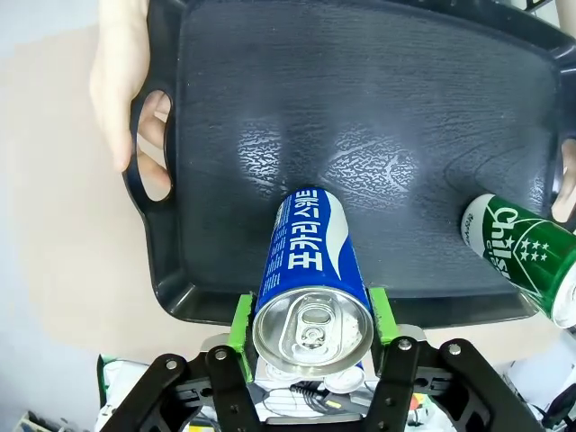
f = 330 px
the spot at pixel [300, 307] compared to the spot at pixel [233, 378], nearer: the spot at pixel [233, 378]
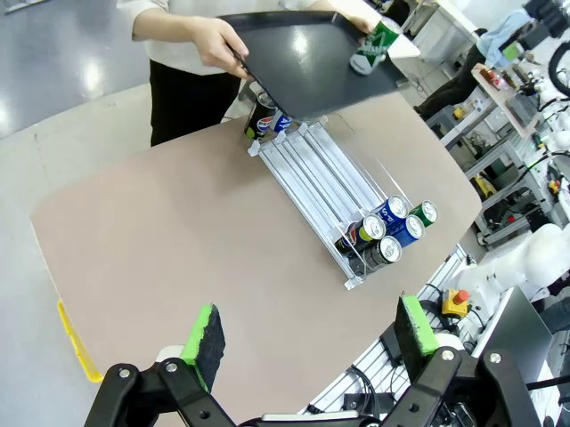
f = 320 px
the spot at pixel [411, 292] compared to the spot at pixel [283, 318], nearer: the spot at pixel [283, 318]
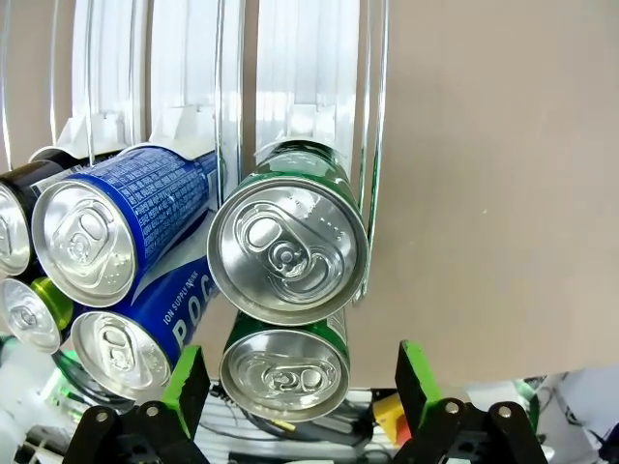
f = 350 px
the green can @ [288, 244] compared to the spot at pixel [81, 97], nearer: the green can @ [288, 244]
